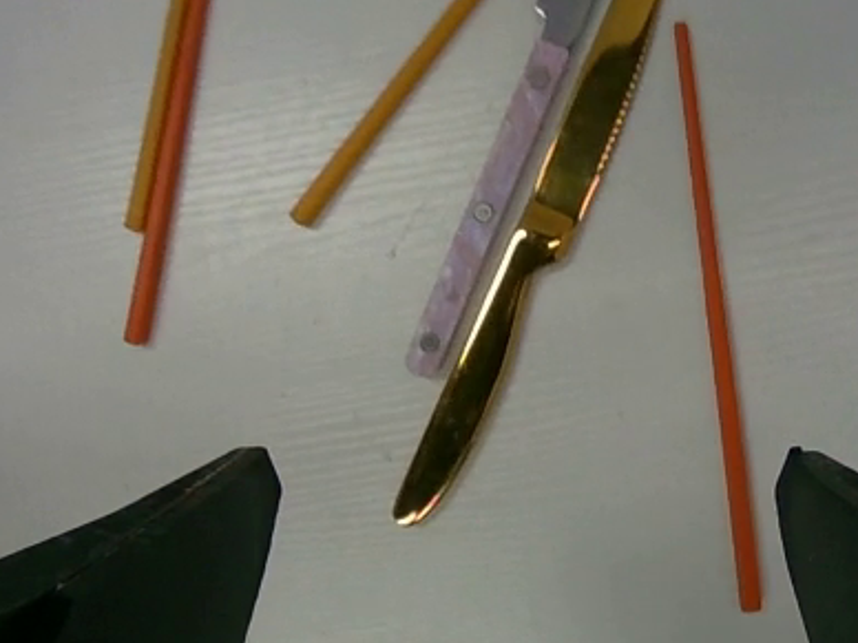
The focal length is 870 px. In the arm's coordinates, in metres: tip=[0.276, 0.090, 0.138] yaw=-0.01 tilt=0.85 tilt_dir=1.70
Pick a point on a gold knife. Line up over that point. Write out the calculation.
Gold knife: pixel (595, 109)
Where the gripper would land: (593, 405)
Offset right in the picture ≈ 0.002 m
Offset up in the picture ≈ 0.094 m
Picture right, in the arm's axes = (cos(yaw), sin(yaw)) = (cos(-0.01), sin(-0.01)) = (1.000, -0.010)
Picture up, in the arm's axes = (-sin(yaw), cos(yaw)) = (0.010, 1.000)
Move = offset right · picture right + offset up · picture up = 0.002 · (1.000, -0.010) + 0.094 · (0.010, 1.000) = (0.003, 0.094) m
New position = tip + move = (0.276, 0.090) + (0.003, 0.094) = (0.279, 0.184) m
Length of the move = √(0.003² + 0.094²) = 0.094 m
Already lined up (within 0.02 m)? 0.094 ≥ 0.02, so no
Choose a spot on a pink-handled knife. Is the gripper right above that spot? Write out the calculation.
Pink-handled knife: pixel (485, 224)
Where the gripper would land: (593, 405)
Offset right in the picture ≈ -0.034 m
Offset up in the picture ≈ 0.059 m
Picture right, in the arm's axes = (cos(yaw), sin(yaw)) = (cos(-0.01), sin(-0.01)) = (1.000, -0.010)
Picture up, in the arm's axes = (-sin(yaw), cos(yaw)) = (0.010, 1.000)
Move = offset right · picture right + offset up · picture up = -0.034 · (1.000, -0.010) + 0.059 · (0.010, 1.000) = (-0.033, 0.059) m
New position = tip + move = (0.276, 0.090) + (-0.033, 0.059) = (0.243, 0.149) m
Length of the move = √((-0.033)² + 0.059²) = 0.068 m
Lined up (within 0.02 m)? 0.068 ≥ 0.02, so no
